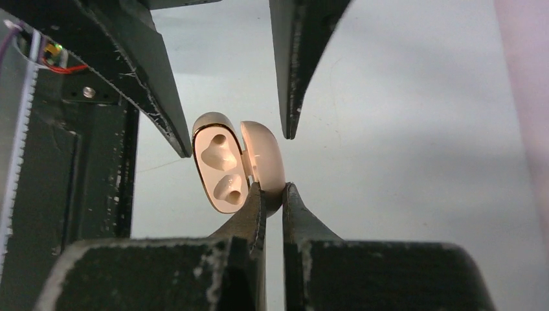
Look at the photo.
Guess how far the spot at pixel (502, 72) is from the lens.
22.3 in
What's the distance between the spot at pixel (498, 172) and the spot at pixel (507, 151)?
1.9 in
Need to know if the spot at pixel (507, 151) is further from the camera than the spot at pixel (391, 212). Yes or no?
yes
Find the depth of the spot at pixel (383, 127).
19.0 in
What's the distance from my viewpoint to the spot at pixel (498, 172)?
20.3 in
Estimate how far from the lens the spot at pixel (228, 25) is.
18.1 in
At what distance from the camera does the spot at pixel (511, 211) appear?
19.8 in
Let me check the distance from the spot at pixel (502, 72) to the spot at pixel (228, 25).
21.9 in
